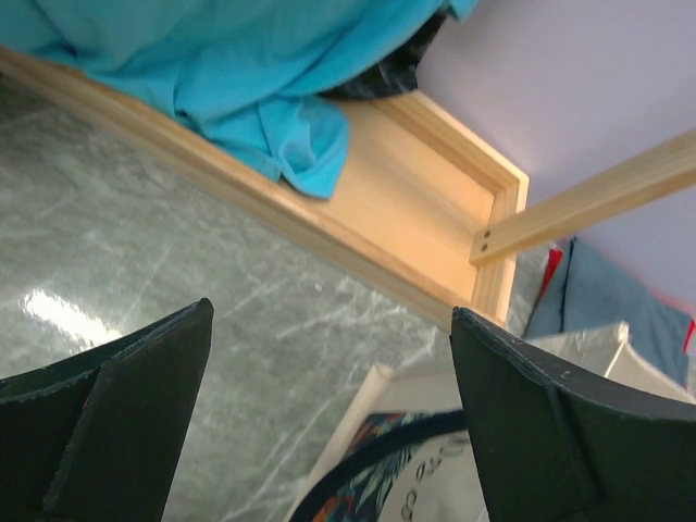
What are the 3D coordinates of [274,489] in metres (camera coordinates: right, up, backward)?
(-0.061, -0.192, -0.358)

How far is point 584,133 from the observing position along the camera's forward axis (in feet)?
1.632

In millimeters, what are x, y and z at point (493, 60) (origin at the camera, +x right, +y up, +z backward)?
(164, 227, -471)

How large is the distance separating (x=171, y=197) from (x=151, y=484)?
32.3 cm

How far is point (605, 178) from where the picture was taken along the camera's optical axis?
0.398 metres

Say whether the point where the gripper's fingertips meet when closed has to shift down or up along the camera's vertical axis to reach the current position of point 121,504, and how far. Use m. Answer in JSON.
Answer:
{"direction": "down", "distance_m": 0.035}

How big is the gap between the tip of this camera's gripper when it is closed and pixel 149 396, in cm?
6.4

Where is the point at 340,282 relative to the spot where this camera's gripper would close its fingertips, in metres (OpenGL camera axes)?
(0.000, -0.002, -0.296)

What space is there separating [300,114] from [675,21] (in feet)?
1.156

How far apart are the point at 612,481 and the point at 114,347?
0.104 meters

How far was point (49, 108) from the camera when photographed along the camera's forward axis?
35.9cm

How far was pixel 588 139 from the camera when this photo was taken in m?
0.502

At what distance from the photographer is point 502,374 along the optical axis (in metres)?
0.098

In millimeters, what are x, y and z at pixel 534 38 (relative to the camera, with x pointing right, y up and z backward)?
(195, 234, -437)

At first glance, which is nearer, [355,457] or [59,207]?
[355,457]

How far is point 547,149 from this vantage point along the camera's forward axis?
0.533 metres

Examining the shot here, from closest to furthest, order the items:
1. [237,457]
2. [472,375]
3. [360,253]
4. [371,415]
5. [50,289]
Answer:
[472,375] → [50,289] → [237,457] → [371,415] → [360,253]

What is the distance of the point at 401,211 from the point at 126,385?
435 mm

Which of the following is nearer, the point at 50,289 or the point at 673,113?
the point at 50,289

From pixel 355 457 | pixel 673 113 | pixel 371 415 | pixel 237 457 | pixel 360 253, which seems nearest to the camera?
pixel 355 457

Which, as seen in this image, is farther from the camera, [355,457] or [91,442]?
[355,457]

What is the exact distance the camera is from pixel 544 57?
44.8 centimetres

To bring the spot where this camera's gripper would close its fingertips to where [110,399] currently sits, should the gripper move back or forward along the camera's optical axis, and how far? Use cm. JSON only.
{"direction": "back", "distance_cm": 6.1}

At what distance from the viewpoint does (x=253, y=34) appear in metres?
0.357

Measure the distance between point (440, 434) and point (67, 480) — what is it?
18.4cm

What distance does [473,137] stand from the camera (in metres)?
0.536

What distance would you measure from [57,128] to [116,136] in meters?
0.045
